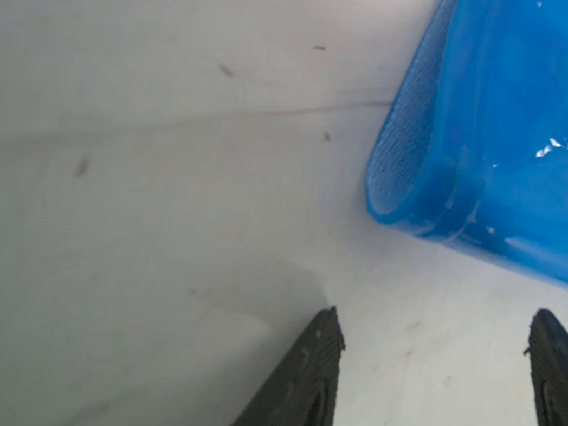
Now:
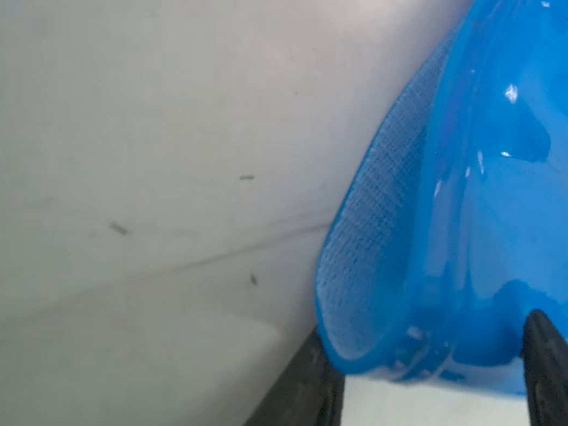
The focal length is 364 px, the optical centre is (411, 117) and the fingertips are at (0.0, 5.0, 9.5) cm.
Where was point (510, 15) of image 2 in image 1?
out of view
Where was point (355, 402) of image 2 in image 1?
[411, 263]
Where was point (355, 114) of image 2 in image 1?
[407, 8]
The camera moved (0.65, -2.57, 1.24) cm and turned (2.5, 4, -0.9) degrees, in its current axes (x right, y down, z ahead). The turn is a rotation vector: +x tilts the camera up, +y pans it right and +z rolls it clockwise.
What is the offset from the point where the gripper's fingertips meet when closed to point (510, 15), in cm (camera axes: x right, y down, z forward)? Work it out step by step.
Match in image 1: out of view, so can't triangulate
Depth ≈ 11.6 cm
Right of the camera ≈ 3.2 cm
Down from the camera ≈ -3.0 cm
From the fingertips = (right, down, depth) − fingertips = (3.2, -3.0, 11.6) − (0.0, 5.0, 9.5) = (3.2, -8.0, 2.1) cm
If I closed now, would that point be between the fingertips? no
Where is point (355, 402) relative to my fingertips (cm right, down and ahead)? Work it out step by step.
Match in image 1: (411, 263)
Lens distortion: small
Without the rotation = (411, 263) rotated by (-2.5, -4, 0.9) degrees = (383, 282)
Shift in y = 282 − 402 = -120 px
Pixels from centre = 282 − 117 = 165 px
Depth = (focal length × move down − pixels from centre × move ahead) / shift = (364 × (-2.57) − 165 × 1.24) / (-120) = (-935.48 − 204.6) / (-120) = -1140.08 / (-120) = 9.5 cm
Right of the camera ≈ -1.5 cm
Down from the camera ≈ 7.0 cm
From the fingertips = (right, down, depth) − fingertips = (-1.5, 7.0, 9.5) − (0.0, 5.0, 9.5) = (-1.5, 2.0, 0.0) cm
If I closed now, would that point be between the fingertips? maybe
